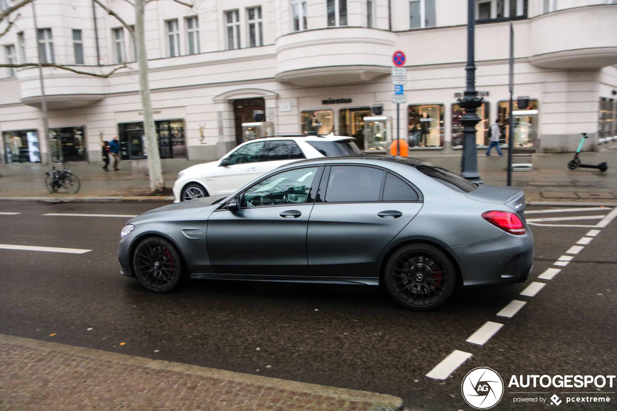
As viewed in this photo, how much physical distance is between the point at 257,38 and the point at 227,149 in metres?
5.75

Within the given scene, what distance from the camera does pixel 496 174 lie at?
1558cm

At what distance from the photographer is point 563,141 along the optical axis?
20094 mm

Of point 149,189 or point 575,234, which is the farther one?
point 149,189

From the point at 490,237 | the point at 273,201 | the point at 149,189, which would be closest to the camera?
the point at 490,237

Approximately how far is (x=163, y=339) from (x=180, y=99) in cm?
2353

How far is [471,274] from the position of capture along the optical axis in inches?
173

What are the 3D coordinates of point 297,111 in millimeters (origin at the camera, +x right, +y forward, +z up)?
(-544, 23422, 4549)

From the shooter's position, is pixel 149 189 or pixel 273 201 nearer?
pixel 273 201

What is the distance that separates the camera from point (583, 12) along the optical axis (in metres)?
18.1

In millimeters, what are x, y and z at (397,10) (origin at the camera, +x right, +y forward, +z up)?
(3888, 21188, 8515)

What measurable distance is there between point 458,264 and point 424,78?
59.8 ft

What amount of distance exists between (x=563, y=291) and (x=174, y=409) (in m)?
4.13

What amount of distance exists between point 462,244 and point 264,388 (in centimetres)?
225

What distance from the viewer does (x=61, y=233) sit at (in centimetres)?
937

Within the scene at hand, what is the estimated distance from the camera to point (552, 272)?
229 inches

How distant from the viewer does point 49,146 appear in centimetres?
1942

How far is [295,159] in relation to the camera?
394 inches

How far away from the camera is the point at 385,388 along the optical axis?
10.8 feet

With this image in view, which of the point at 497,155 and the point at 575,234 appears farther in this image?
the point at 497,155

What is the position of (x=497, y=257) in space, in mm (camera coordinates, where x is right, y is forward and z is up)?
(1686, 4332, -467)

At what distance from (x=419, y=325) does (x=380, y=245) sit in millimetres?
799

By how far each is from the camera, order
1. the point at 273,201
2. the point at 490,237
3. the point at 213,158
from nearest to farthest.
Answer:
the point at 490,237 < the point at 273,201 < the point at 213,158
